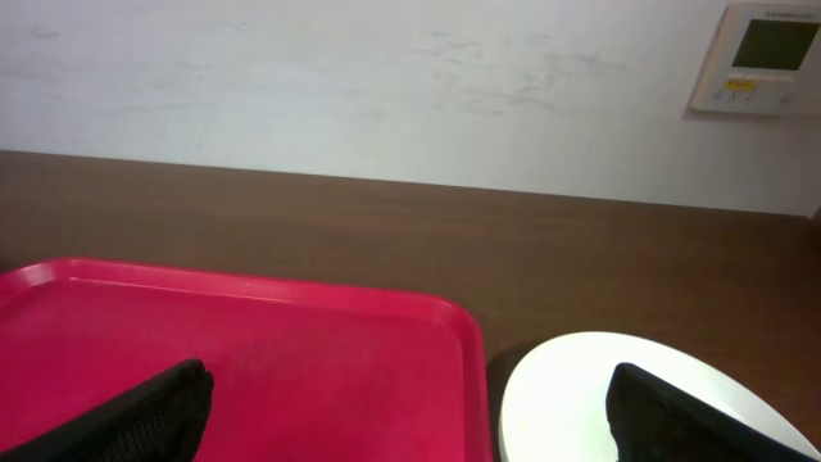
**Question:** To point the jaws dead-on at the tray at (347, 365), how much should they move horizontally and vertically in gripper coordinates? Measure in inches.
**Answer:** 1.8 left, then 5.9 down

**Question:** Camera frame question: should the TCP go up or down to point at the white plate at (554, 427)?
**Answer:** down

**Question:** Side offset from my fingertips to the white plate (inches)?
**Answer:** 3.7 right

